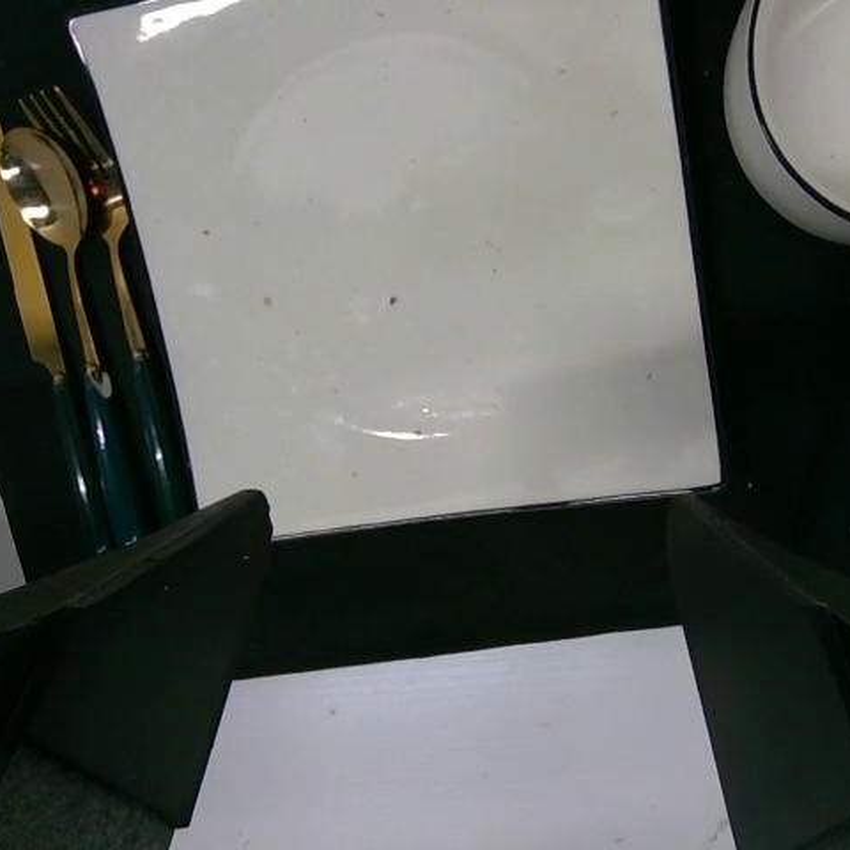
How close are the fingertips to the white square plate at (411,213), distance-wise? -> 151 millimetres from the fingertips.
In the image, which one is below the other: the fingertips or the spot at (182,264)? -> In the image, the fingertips are below the spot at (182,264).
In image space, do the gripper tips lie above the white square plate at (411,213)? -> No.
